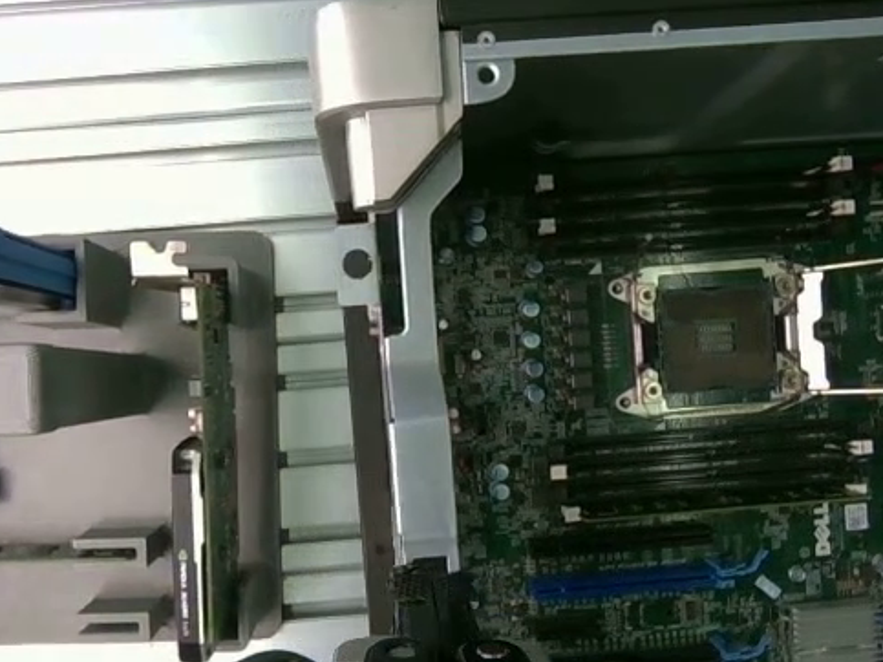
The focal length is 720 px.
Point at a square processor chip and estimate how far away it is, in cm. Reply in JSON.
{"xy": [715, 330], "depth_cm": 35.1}
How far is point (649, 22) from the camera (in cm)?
20.2
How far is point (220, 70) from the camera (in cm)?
36.3
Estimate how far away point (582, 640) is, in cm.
35.5
